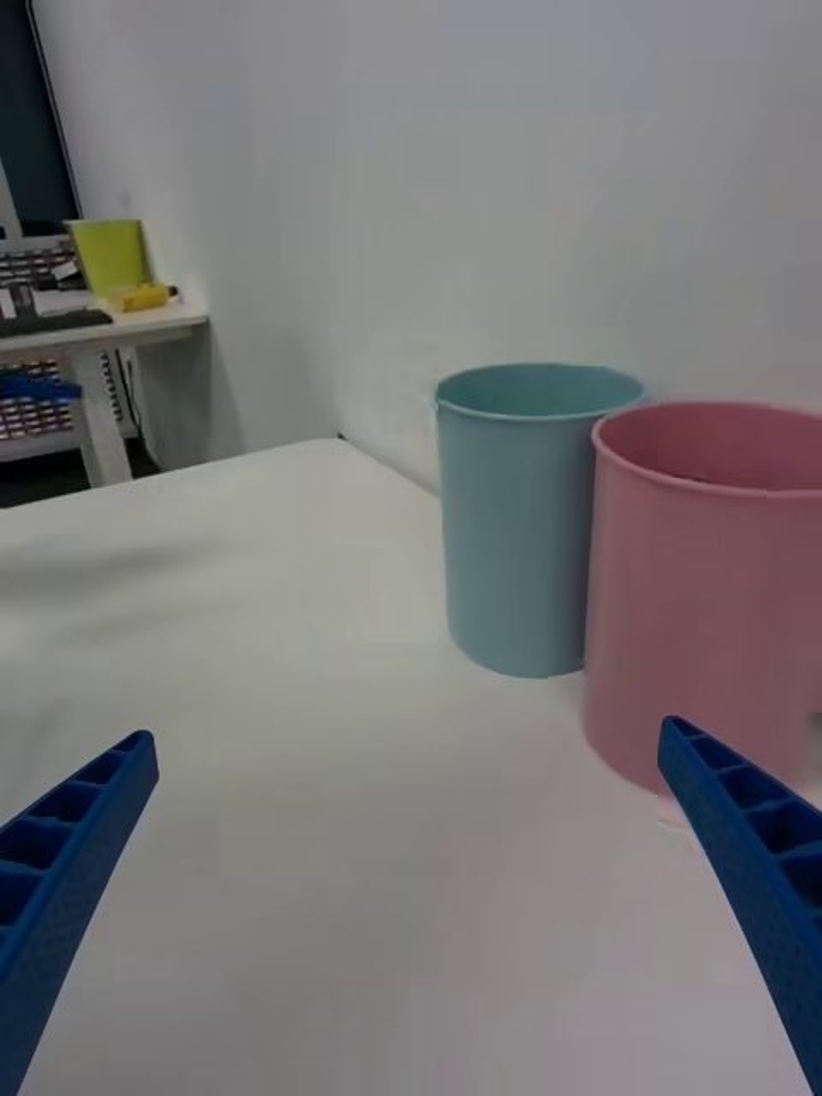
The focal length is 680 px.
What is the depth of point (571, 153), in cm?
54.6
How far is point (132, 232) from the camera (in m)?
2.06
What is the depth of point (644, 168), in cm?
49.2
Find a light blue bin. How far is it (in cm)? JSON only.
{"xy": [518, 466], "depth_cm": 46.7}
